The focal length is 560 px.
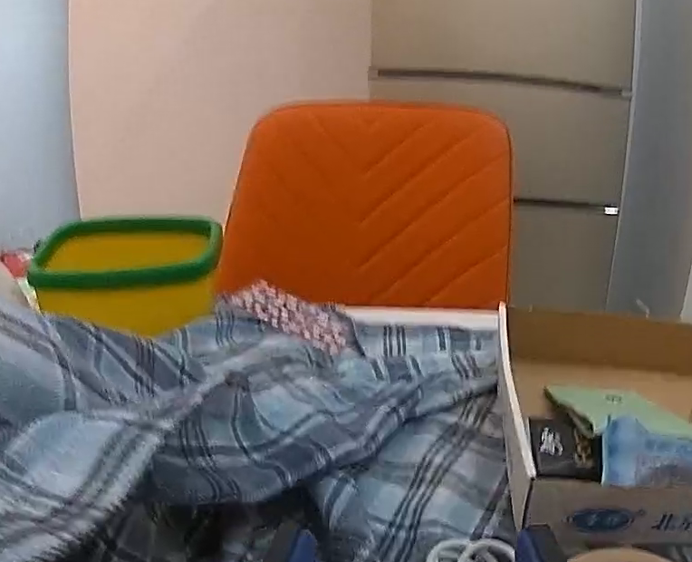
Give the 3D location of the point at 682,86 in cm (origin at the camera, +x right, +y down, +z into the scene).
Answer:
(83.0, -54.9, 119.0)

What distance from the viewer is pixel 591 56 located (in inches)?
38.12

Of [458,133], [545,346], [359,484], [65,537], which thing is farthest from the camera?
[458,133]

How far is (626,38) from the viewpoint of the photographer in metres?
0.948

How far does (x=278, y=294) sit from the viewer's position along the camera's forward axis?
16.97 inches

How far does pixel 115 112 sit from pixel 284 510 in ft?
5.326

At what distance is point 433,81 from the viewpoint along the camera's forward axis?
1.011 m

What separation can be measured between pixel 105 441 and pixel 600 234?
1143 mm

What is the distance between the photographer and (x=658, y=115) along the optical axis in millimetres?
1330

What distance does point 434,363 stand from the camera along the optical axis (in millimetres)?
385

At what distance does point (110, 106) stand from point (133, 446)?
1.703 m

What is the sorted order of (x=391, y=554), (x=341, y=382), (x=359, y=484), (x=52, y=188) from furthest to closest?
1. (x=52, y=188)
2. (x=341, y=382)
3. (x=359, y=484)
4. (x=391, y=554)

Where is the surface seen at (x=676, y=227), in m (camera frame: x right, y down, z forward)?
(0.829, -0.173, 1.245)

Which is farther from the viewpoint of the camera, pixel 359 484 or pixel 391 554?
pixel 359 484

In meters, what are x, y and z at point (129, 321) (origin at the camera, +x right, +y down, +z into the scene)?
(-0.140, 0.021, 0.342)

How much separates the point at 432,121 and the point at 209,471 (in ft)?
1.803

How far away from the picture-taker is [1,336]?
0.421 ft

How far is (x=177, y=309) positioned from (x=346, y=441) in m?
0.154

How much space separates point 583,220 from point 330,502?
1.010 metres

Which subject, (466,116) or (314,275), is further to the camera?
(314,275)

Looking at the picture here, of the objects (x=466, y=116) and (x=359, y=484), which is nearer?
(x=359, y=484)

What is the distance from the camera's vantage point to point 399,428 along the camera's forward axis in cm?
31.8

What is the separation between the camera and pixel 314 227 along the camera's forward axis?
27.62 inches
